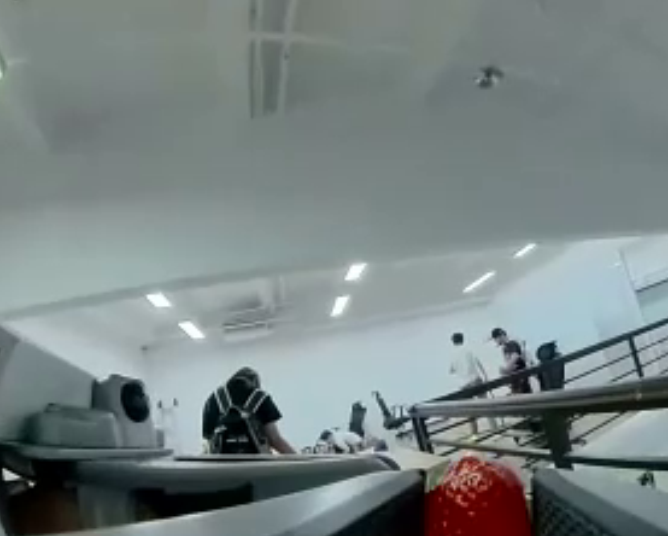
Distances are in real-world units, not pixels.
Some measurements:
distance from the point at (324, 447) to the point at (659, 117) is roughly 765 cm
The scene depth at the point at (659, 117) is 308 cm.
By my estimate, the point at (488, 404) is 139 cm from the camera.
The image puts the point at (273, 300) at a depth of 773 cm.
